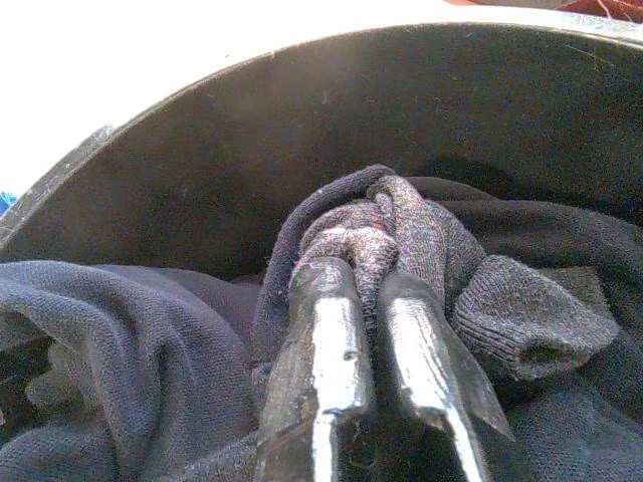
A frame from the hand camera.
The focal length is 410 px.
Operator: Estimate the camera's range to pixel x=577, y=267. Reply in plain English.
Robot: Estimated at 0.119 meters.
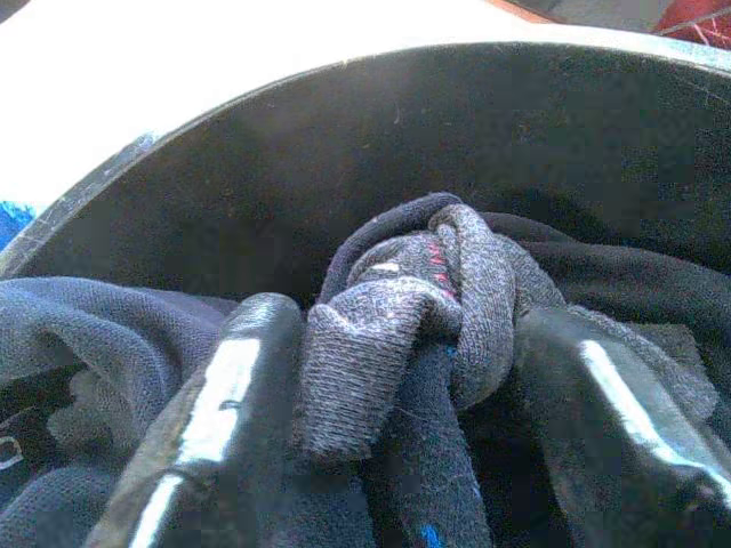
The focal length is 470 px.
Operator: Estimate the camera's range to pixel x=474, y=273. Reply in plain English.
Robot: Estimated at 0.101 meters.
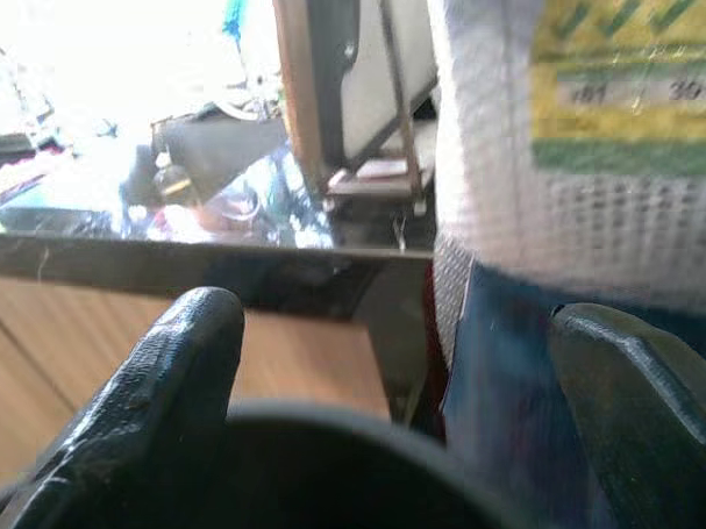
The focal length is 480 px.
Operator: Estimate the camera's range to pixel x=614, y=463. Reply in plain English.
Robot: Estimated at 0.077 meters.
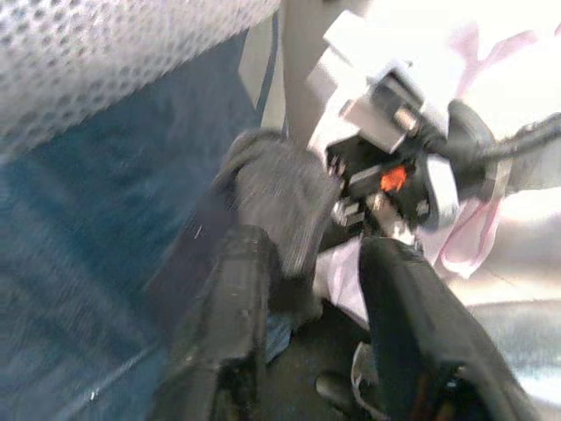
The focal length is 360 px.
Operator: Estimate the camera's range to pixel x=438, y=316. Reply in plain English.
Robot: Estimated at 0.063 meters.
